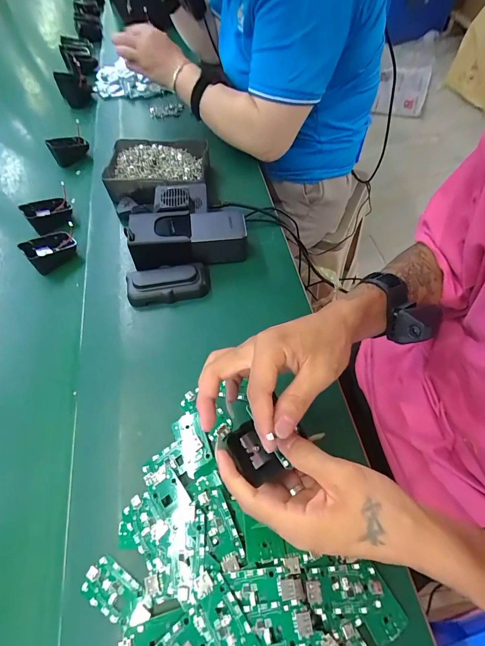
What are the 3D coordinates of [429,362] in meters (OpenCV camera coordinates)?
(0.236, 0.049, 0.399)

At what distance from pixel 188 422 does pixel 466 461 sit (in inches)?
12.44

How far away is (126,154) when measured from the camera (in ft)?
1.760

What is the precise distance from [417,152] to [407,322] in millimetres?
1701

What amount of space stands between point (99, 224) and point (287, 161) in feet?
1.231

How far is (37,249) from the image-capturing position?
467 millimetres

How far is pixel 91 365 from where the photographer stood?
42.8 cm

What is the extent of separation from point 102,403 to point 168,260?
0.680 feet

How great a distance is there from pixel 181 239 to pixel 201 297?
0.261ft

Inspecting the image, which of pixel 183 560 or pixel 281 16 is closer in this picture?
pixel 183 560

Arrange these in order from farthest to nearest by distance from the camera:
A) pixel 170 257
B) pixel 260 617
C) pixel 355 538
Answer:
pixel 170 257, pixel 260 617, pixel 355 538

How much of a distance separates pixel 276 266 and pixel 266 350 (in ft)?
0.775

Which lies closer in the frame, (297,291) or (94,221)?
(297,291)

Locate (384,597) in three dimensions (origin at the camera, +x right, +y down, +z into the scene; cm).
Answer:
(11.8, 22.7, 26.2)

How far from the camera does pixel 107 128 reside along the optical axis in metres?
0.701

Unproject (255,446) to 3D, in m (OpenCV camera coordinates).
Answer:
(0.011, 0.102, 0.262)

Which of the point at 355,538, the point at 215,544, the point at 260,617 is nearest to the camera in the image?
the point at 355,538

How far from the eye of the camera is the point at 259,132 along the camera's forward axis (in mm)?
550

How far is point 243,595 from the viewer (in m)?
0.251

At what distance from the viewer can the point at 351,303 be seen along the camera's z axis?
0.295 metres

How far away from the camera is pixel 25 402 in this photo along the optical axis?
17.24 inches

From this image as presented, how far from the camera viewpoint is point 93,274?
0.467m

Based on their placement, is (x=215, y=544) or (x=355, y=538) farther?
(x=215, y=544)
